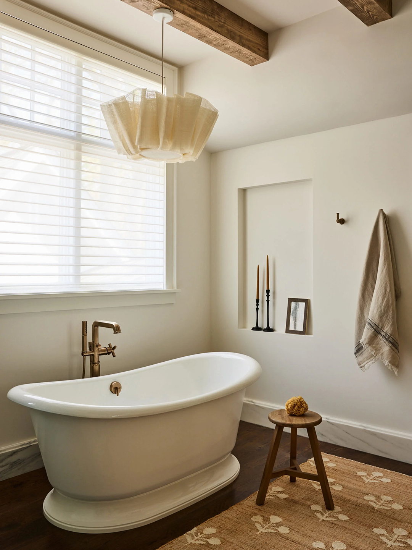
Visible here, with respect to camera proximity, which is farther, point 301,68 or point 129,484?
point 301,68

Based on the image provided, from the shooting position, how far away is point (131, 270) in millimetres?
3318

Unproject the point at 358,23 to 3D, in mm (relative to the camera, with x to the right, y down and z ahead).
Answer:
(848, -1397, 2486)

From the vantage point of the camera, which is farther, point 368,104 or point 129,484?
point 368,104

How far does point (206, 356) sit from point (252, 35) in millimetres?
2120

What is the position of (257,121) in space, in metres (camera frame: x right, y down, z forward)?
(0.39, -1.16, 3.38)

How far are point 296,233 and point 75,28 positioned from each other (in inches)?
82.2

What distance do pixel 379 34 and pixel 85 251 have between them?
2.19 meters

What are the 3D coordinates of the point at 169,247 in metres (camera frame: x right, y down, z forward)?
(-0.29, -0.22, 3.56)

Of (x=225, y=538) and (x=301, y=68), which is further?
(x=301, y=68)

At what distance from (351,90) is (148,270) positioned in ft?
6.15

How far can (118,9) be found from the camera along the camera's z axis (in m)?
2.71

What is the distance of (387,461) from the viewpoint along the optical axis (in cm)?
290

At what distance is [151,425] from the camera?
6.89 feet

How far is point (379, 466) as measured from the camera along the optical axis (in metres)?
2.81

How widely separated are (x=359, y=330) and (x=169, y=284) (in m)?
1.47

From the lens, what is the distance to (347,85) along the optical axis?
2.82 meters

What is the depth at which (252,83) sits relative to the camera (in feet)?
10.1

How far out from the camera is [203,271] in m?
3.89

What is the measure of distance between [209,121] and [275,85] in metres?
1.14

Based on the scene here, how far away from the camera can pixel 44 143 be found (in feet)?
9.21
